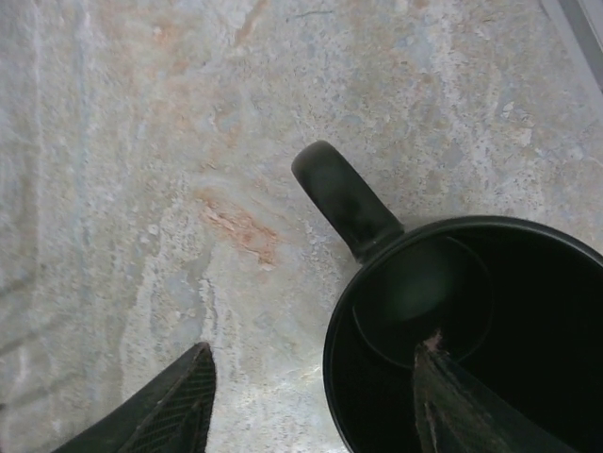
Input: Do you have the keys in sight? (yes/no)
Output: no
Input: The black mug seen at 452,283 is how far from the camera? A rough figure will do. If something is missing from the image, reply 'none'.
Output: around 7 inches
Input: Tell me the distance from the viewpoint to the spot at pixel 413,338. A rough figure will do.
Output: around 7 inches
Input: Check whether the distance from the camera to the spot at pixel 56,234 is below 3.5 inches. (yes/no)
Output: no
